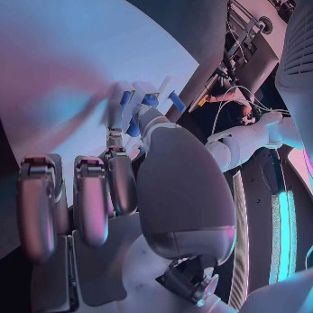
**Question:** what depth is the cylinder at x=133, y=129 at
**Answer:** about 17.9 centimetres

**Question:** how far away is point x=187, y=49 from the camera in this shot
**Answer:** about 18.0 centimetres

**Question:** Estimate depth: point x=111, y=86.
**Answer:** about 11.1 centimetres

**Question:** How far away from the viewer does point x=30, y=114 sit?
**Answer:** about 5.4 centimetres

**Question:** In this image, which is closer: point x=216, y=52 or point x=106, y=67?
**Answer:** point x=106, y=67

